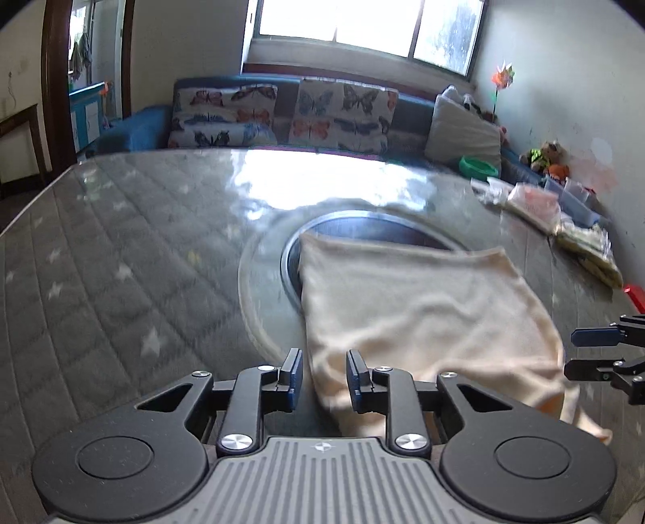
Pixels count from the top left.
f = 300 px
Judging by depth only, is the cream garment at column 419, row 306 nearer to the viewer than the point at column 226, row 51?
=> yes
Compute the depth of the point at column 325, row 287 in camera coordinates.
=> Estimated at 27.4 cm.
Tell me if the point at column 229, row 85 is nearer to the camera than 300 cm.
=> yes
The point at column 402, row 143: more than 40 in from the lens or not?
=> yes
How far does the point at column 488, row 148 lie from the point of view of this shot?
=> 174.2 cm, roughly.
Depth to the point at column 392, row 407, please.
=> Maybe 7.8 cm.
